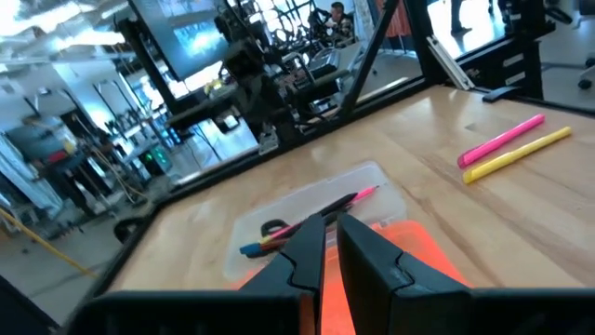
the point at (27, 63) distance from the point at (125, 204) (feet): 7
distance from camera to the point at (27, 63) (feet): 12
distance to the point at (125, 204) minus distance to the point at (347, 310) (feet): 11
more remote of the point at (192, 265) and the point at (113, 213): point at (113, 213)
